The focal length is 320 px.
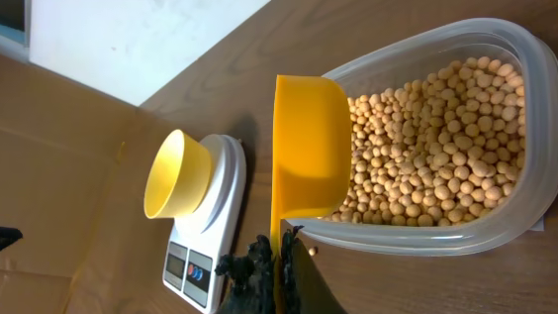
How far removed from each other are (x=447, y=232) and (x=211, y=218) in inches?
11.49

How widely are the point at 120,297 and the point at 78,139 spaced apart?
0.62 meters

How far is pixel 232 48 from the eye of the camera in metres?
0.61

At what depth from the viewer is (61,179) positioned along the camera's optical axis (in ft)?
3.22

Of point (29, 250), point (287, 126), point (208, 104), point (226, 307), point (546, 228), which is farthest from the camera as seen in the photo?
point (29, 250)

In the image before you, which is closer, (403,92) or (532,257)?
(532,257)

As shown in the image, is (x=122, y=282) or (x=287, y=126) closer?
(x=287, y=126)

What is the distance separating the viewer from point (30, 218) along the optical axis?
3.029ft

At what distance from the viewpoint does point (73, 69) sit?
961mm

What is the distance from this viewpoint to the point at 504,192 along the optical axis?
0.487ft

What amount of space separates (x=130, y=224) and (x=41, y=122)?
52.1 centimetres

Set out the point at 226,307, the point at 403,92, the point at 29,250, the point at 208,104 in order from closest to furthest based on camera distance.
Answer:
the point at 226,307 → the point at 403,92 → the point at 208,104 → the point at 29,250

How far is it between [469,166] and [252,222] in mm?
252

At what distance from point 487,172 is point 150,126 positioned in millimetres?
890

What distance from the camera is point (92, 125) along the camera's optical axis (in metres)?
1.05

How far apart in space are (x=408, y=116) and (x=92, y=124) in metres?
1.11

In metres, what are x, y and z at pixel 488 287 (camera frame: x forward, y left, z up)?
(0.182, -0.116, -0.073)

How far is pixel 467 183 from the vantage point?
0.16m

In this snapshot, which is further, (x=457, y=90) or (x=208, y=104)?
(x=208, y=104)

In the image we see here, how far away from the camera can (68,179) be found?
0.99 metres

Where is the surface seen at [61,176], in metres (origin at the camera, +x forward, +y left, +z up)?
(0.981, 0.684, -0.062)

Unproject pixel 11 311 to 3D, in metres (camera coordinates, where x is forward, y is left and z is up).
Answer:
(0.884, 0.760, -0.439)

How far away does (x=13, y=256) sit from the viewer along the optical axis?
0.89 meters
